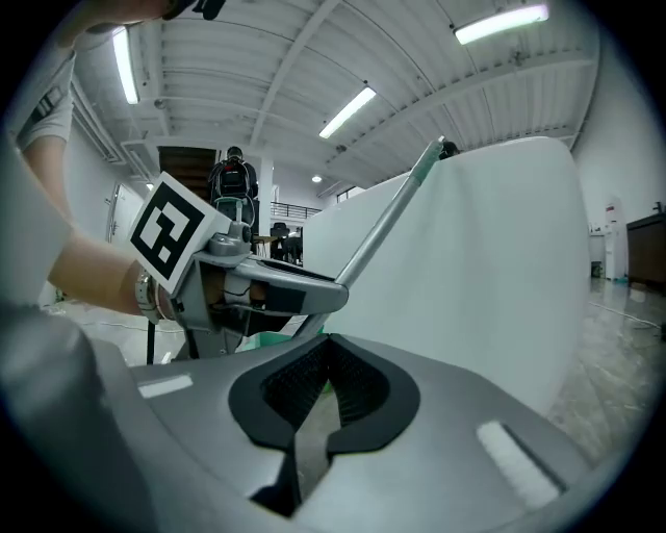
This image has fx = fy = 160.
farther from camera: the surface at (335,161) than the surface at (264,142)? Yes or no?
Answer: yes
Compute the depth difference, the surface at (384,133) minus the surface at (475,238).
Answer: The surface at (384,133) sits 2.06 metres further back.
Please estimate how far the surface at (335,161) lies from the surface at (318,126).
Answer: Around 1.15 metres, point to point.
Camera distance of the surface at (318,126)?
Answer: Roughly 2.33 metres.
